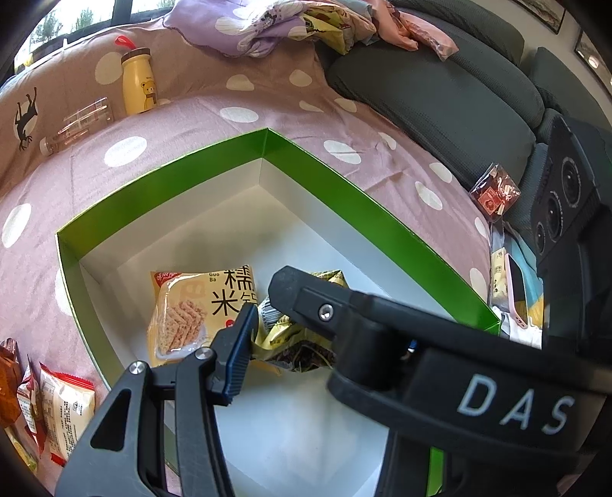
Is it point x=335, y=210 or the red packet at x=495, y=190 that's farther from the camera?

It's the red packet at x=495, y=190.

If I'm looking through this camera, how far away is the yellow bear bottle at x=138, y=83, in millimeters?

Maybe 257 mm.

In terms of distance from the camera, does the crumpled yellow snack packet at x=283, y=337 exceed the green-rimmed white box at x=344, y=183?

no

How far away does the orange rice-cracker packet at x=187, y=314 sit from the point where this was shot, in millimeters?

128 mm, roughly.

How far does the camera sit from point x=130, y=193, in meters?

Approximately 0.127 m.

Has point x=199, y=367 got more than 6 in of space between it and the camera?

no

